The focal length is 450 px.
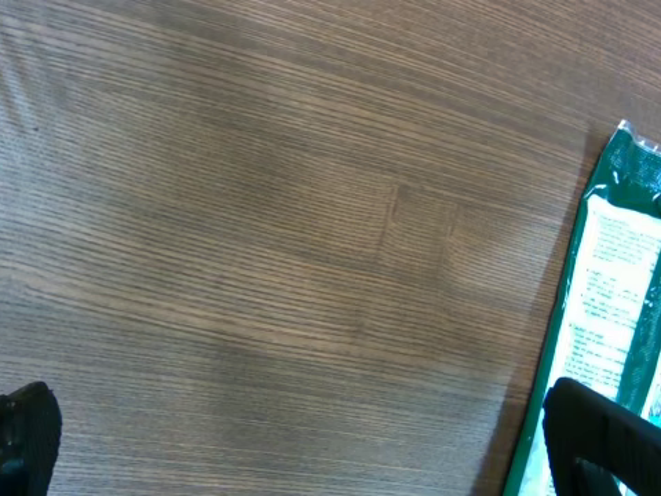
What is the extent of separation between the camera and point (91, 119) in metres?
0.197

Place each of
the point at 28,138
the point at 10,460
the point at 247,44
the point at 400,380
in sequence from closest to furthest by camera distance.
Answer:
the point at 10,460 → the point at 28,138 → the point at 247,44 → the point at 400,380

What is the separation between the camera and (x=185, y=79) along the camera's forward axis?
20.9cm

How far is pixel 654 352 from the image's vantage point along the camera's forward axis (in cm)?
27.1

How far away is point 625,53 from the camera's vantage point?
281 mm

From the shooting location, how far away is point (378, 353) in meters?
0.239

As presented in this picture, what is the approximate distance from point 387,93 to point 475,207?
80 mm

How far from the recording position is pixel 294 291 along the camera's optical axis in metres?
0.225

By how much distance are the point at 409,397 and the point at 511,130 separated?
16.1 cm

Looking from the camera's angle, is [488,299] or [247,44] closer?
[247,44]

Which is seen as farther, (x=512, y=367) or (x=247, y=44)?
(x=512, y=367)

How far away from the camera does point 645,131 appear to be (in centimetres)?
28.6

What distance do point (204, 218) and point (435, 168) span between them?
12.6 centimetres

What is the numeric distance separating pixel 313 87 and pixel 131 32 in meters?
0.089

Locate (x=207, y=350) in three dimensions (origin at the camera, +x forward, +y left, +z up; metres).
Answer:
(0.214, 0.060, -0.050)

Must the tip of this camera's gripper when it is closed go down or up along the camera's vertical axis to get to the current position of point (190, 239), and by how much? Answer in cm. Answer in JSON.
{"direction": "up", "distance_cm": 3.8}

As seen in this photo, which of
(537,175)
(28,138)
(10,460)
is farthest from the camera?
(537,175)

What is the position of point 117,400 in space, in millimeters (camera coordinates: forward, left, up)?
(202, 99, -71)

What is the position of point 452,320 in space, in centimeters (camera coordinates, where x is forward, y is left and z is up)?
(25.1, -6.7, -4.0)

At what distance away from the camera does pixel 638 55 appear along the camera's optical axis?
0.283 m

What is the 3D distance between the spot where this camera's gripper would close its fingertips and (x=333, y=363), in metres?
0.139

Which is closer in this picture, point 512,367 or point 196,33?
point 196,33

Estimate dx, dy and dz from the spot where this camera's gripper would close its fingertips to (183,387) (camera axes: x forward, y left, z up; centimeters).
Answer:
(11.6, 6.5, -3.3)

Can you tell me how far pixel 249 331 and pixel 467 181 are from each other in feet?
0.471

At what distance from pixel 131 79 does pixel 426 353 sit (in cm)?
20.3

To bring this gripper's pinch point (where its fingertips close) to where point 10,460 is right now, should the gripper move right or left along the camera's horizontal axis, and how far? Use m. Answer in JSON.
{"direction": "left", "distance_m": 0.048}

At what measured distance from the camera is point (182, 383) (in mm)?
210
